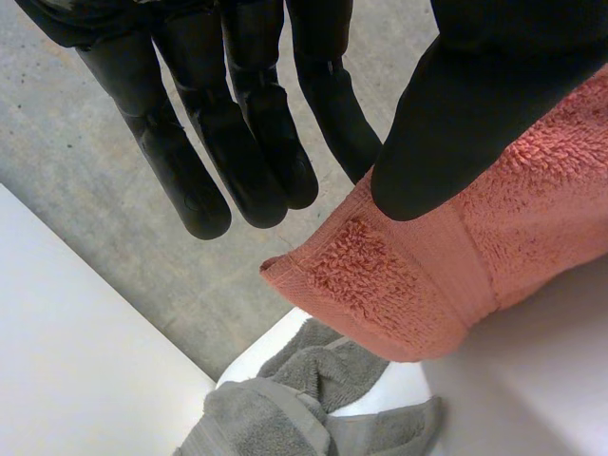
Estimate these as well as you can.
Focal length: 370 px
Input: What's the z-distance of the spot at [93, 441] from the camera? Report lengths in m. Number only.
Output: 0.412
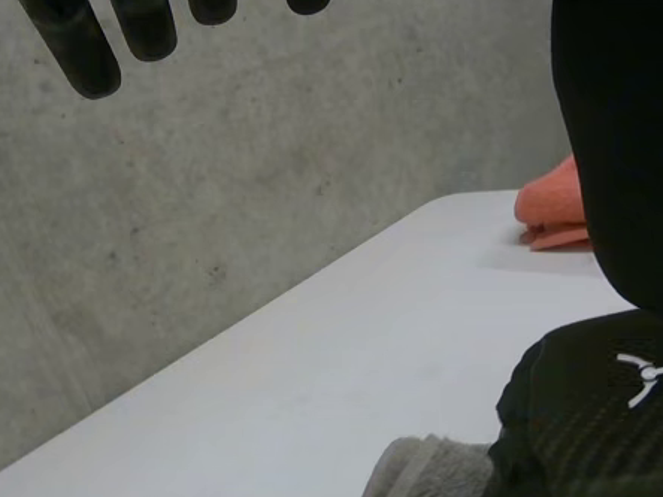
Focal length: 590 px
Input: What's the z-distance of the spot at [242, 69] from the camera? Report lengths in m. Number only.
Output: 0.780
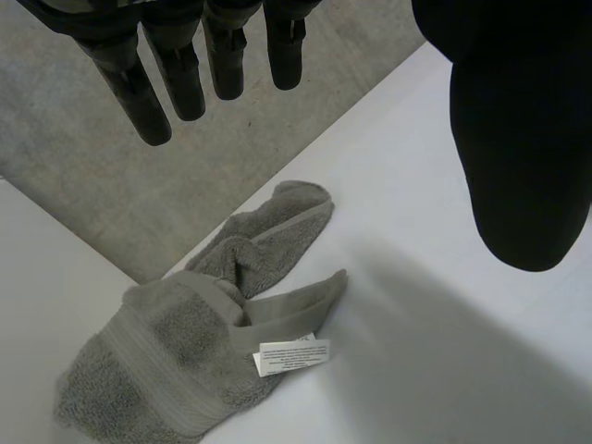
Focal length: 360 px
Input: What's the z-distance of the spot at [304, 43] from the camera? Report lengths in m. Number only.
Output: 0.626
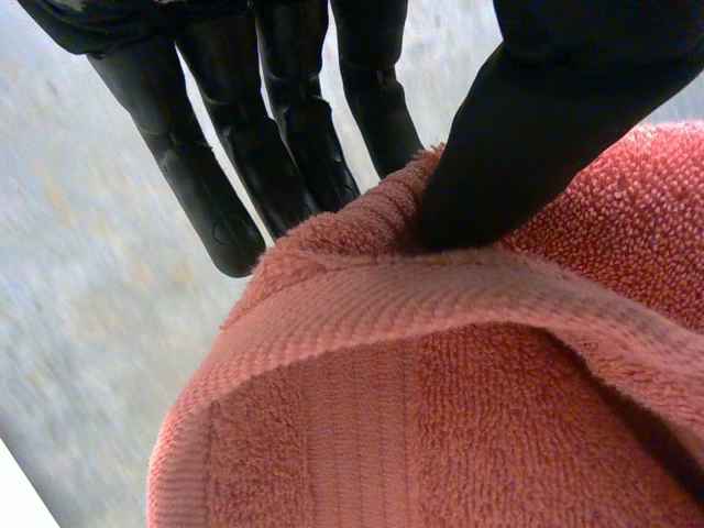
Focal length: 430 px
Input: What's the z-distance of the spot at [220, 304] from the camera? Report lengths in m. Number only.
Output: 0.685
